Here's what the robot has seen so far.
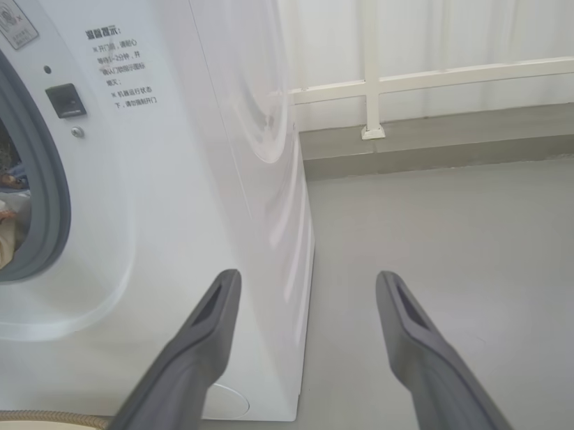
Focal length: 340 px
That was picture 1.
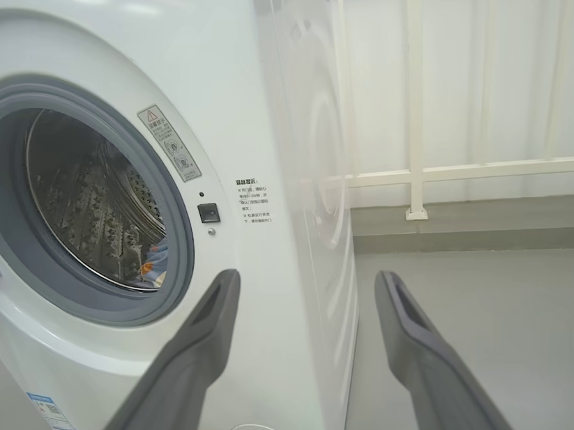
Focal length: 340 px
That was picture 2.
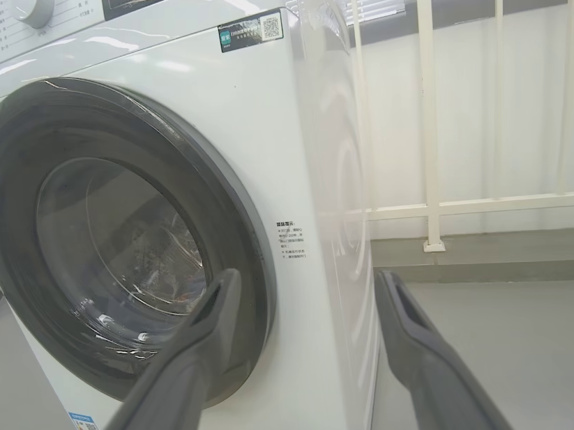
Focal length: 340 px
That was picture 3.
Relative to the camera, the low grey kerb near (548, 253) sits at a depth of 100.1 cm.
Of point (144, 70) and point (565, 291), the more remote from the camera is point (565, 291).
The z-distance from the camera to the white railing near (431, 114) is 102.4 cm.
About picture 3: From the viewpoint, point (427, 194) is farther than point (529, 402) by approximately 46.9 cm.
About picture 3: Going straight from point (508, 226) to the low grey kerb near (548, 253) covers 16.8 cm.
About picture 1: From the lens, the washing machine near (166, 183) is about 25.0 cm away.
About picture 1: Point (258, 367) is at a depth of 36.7 cm.
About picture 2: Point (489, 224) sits 101.0 cm from the camera.
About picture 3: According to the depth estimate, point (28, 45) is 42.7 cm from the camera.
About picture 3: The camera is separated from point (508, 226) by 114.6 cm.
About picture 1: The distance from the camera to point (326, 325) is 58.3 cm.
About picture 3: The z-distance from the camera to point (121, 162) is 41.4 cm.
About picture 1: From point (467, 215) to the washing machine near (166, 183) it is 72.1 cm.
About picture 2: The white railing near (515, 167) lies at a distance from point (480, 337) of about 54.9 cm.
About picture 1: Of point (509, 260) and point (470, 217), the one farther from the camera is point (470, 217).
